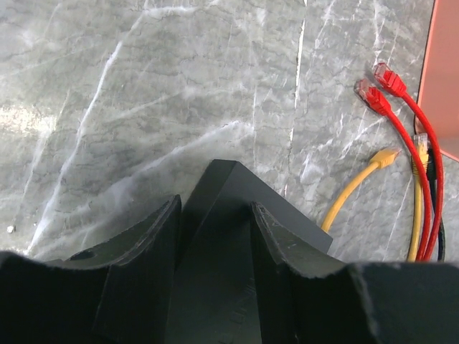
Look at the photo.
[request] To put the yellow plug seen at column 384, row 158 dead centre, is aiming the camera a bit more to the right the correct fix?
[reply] yes
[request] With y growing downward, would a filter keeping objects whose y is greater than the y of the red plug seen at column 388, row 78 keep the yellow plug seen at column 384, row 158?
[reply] yes
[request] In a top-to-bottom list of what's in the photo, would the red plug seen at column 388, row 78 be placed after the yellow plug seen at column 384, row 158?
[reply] no
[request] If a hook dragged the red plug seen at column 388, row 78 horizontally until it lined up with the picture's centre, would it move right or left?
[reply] left
